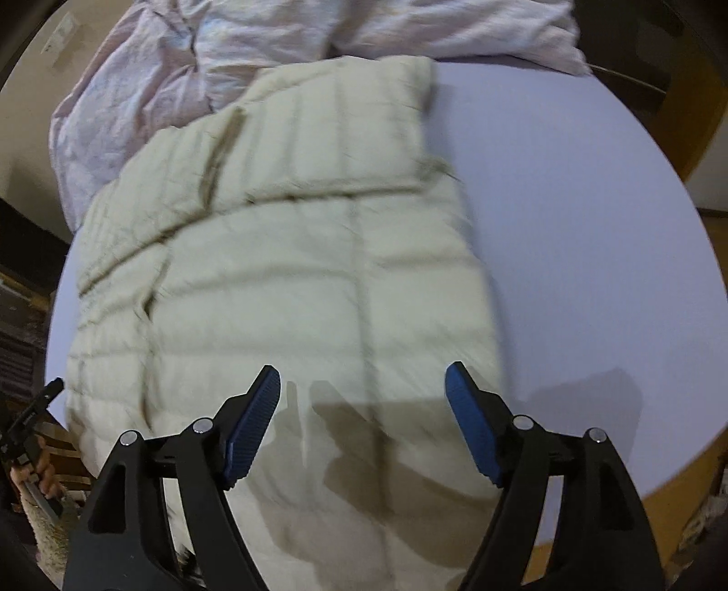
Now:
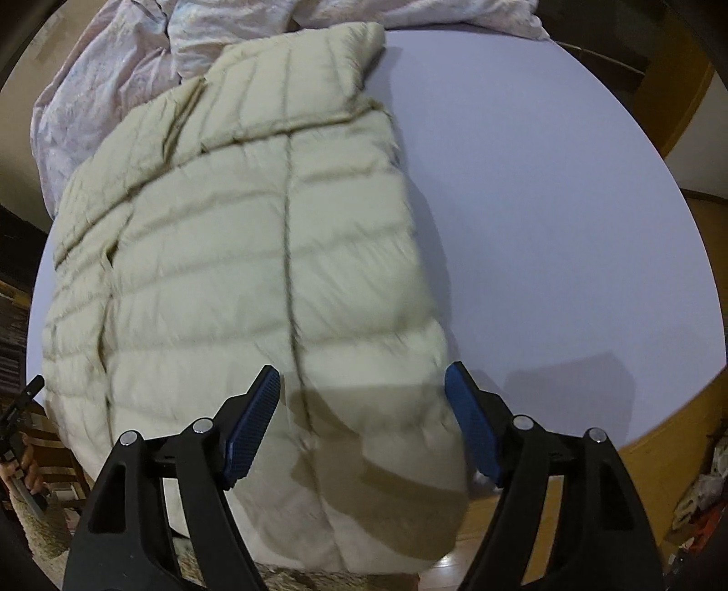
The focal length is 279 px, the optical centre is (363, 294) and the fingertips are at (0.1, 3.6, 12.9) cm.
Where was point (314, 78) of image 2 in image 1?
[374, 129]
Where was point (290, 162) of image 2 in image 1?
[357, 233]
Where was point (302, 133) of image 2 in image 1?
[368, 199]
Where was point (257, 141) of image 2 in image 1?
[313, 199]
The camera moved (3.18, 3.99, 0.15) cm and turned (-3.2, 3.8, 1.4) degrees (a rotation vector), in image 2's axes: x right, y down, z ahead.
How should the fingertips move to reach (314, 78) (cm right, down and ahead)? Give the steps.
Same point in image 1: (374, 129)
Lens distortion: too large to triangulate
Estimated depth ≈ 16.6 cm
Right of the camera ≈ -3.8 cm
Down from the camera ≈ -16.7 cm
From the fingertips = (right, down, depth) - fingertips = (-3.8, -16.7, 16.6) - (0.1, 3.6, 12.9) = (-3.9, -20.3, 3.7) cm
Between the fingers? no
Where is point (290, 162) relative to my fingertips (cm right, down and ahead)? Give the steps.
Same point in image 1: (357, 233)
Lens distortion: too large to triangulate
Estimated depth ≈ 16.2 cm
Right of the camera ≈ -4.8 cm
Down from the camera ≈ -8.6 cm
From the fingertips = (right, down, depth) - fingertips = (-4.8, -8.6, 16.2) - (0.1, 3.6, 12.9) = (-4.9, -12.2, 3.3) cm
Between the fingers? no
